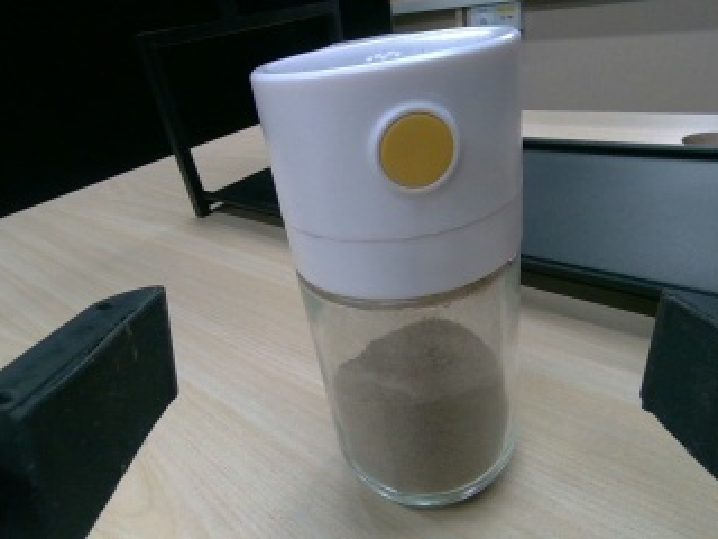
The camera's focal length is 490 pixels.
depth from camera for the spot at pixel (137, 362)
Approximately 0.078 meters.
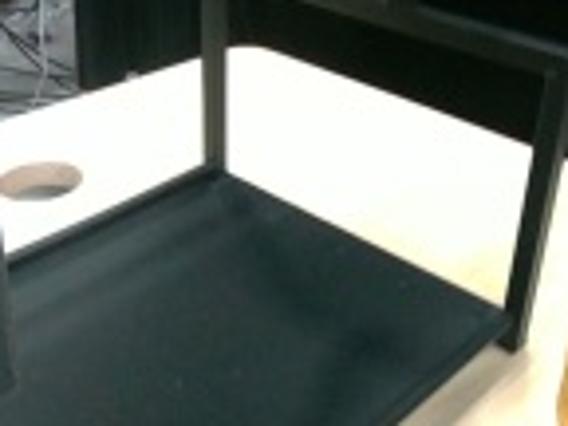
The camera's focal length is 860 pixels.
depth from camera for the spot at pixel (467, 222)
Approximately 0.451 meters.
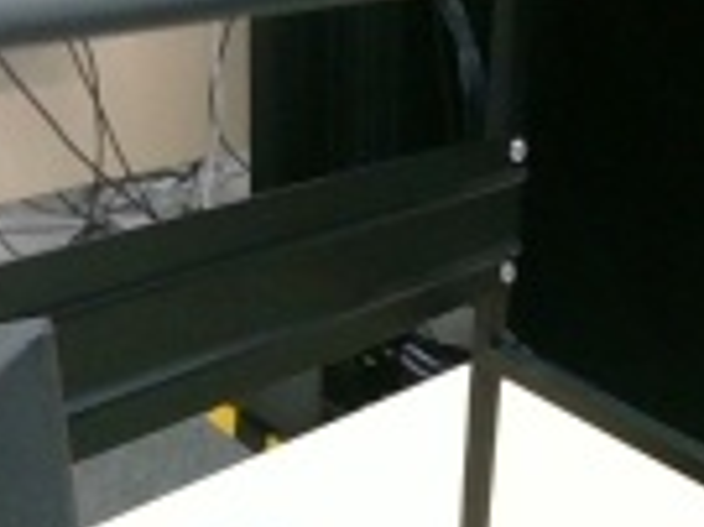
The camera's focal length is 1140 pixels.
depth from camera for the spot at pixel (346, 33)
Approximately 1.332 meters.
